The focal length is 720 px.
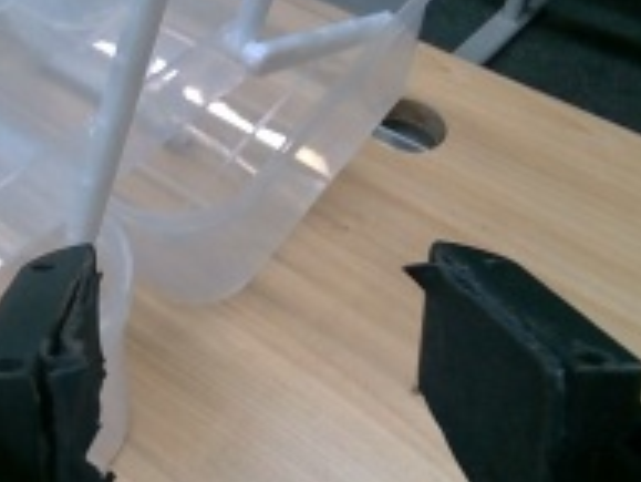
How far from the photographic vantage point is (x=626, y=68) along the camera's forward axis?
1.70 meters

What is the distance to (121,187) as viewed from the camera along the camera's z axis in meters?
0.37

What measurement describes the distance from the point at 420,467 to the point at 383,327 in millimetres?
67

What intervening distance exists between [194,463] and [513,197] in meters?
0.23

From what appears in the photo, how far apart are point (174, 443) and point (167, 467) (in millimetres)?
10

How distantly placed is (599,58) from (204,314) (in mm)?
1597

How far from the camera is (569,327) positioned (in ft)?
0.26

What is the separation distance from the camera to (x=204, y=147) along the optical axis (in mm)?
403

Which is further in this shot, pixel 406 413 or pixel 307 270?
pixel 307 270

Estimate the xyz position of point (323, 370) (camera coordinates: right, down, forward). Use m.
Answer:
(0.000, 0.057, 0.321)

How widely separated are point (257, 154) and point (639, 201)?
0.21 metres

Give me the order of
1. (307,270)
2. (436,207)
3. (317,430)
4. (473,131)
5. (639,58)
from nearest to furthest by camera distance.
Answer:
(317,430)
(307,270)
(436,207)
(473,131)
(639,58)

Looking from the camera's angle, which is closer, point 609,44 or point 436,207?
point 436,207

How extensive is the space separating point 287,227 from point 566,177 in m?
0.18

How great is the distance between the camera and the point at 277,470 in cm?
28.7

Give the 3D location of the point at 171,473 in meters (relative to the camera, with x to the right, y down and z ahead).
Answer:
(-0.059, 0.091, 0.277)

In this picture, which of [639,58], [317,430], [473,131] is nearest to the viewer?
[317,430]

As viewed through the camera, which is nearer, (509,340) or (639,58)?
(509,340)

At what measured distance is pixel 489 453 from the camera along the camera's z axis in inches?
3.33

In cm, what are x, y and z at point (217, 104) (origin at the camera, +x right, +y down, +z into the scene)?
(-6.2, -8.1, 42.7)

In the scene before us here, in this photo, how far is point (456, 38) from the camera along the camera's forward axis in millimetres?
1691

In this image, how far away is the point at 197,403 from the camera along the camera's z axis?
0.982 feet

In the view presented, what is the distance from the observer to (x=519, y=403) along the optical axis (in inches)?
3.09
